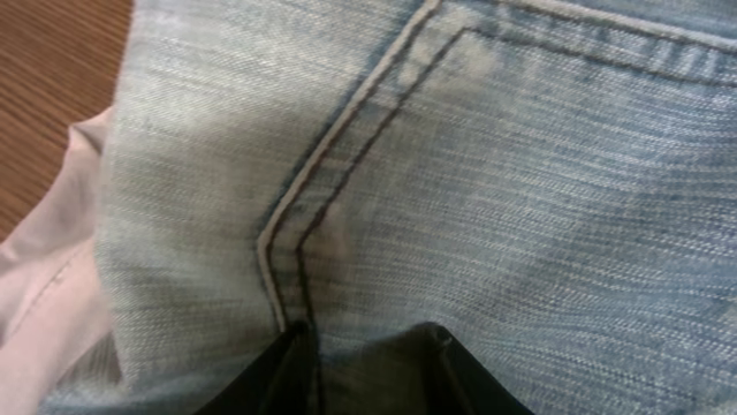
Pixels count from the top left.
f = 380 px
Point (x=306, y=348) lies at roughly 9.0 cm from the camera.
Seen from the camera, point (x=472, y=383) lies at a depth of 6.4 cm.
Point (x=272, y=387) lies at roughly 6.3 cm from the camera.
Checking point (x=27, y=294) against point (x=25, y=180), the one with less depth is point (x=27, y=294).
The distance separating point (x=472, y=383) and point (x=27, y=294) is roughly 13.4 cm.
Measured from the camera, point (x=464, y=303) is 10.4 cm away.
